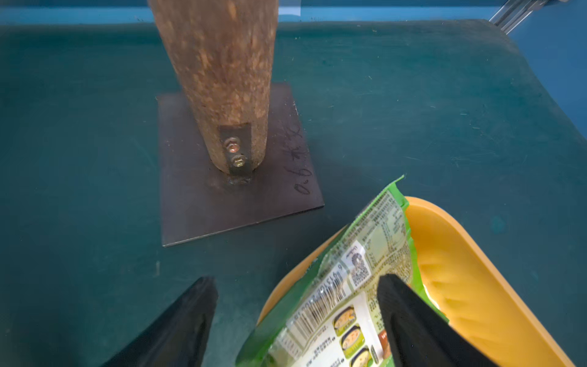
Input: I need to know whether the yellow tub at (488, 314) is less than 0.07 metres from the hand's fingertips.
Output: No.
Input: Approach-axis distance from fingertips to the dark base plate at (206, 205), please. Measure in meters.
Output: It's 0.091 metres.
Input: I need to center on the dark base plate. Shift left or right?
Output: Left for the dark base plate.
